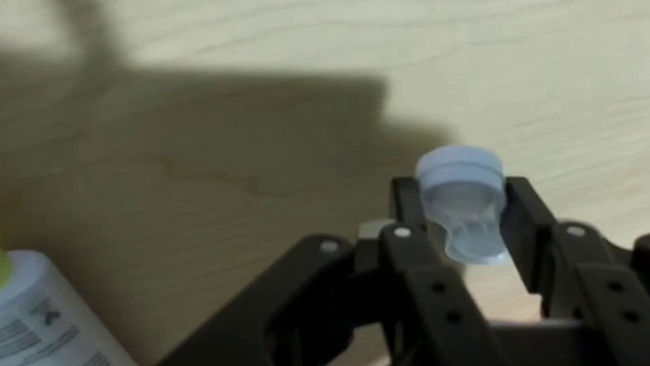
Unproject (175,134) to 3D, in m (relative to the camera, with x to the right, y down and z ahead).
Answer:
(-0.047, -0.016, 0.164)

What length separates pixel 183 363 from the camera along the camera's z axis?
0.09 metres

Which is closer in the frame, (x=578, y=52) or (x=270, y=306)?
(x=270, y=306)

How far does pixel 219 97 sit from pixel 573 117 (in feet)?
0.44

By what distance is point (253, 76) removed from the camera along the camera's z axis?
0.523 feet

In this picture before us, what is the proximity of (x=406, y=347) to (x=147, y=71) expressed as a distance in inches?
4.31

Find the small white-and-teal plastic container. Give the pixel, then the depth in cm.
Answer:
(463, 204), 15.3 cm

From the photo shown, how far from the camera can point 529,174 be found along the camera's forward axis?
197 mm

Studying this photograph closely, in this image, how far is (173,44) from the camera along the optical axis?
0.15m

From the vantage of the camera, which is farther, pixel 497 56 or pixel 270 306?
pixel 497 56

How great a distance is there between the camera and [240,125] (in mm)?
166

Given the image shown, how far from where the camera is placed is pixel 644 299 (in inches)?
3.55

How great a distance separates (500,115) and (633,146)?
6.9cm

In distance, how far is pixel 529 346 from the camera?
0.09m

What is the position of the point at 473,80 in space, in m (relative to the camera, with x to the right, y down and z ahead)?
(0.053, -0.036, 0.173)

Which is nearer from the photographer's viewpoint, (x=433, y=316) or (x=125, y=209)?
(x=433, y=316)

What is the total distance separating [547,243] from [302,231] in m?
0.09

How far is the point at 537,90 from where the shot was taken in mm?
180
